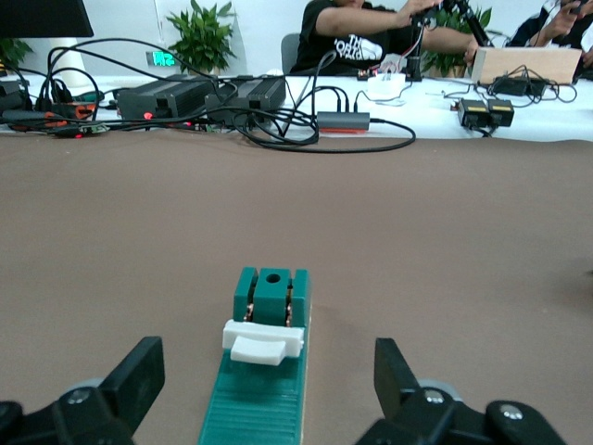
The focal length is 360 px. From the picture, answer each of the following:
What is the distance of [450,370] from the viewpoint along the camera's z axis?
8.47 inches

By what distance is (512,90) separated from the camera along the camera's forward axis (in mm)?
931

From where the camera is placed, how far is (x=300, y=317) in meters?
0.202

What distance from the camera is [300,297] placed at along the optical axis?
20.0 cm

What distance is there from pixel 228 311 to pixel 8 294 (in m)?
0.176

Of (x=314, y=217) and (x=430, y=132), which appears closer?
(x=314, y=217)

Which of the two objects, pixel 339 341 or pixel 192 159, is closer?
pixel 339 341

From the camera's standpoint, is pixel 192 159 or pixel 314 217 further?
pixel 192 159

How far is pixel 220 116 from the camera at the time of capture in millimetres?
651

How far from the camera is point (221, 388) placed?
6.74 inches

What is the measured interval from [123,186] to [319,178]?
245 mm

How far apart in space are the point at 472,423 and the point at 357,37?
5.932 ft

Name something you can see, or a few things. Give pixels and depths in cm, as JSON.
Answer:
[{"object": "switch", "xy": [263, 389], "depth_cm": 17.0}]

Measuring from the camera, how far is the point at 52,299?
272 millimetres

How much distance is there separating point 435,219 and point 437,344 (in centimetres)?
16.8

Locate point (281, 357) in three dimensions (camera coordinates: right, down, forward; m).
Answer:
(-0.008, 0.060, 0.164)

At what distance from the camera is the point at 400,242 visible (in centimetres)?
33.4

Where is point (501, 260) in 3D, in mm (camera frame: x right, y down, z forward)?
(175, 29, 309)
